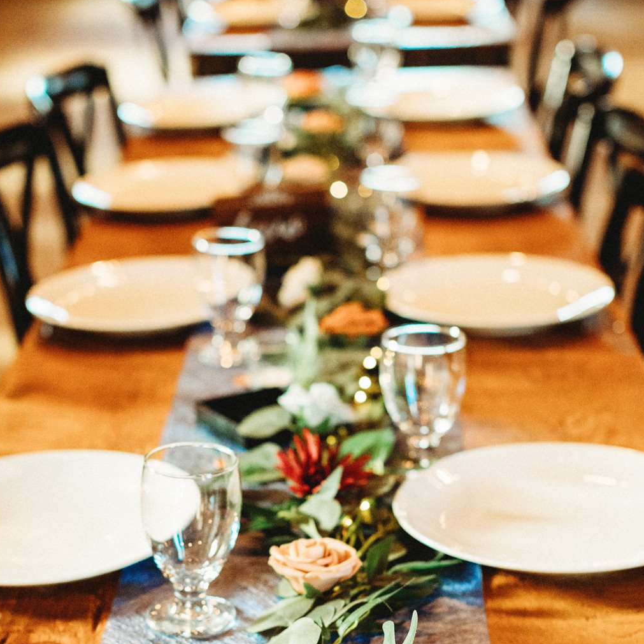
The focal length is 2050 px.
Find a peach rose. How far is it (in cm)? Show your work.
Position in the image: (314, 562)
Edge pixels: (269, 561), (362, 564)
Apparent size = √((362 - 269)² + (564 - 561)²) = 93 px
Real size ≈ 8.7 cm
Distance from the camera = focal length · real size / apparent size = 2050 · 8.7 / 93 = 191.8 cm
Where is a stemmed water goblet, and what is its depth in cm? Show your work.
Position in the image: (192, 532)
Edge pixels: (190, 443), (192, 634)
Apparent size = √((192 - 190)² + (634 - 443)²) = 191 px
Real size ≈ 17.8 cm
Distance from the camera = focal length · real size / apparent size = 2050 · 17.8 / 191 = 191.0 cm
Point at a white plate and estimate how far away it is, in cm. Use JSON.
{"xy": [23, 519], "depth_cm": 214.1}
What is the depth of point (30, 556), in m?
2.067
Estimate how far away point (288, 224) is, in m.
2.846
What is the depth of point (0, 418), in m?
2.437
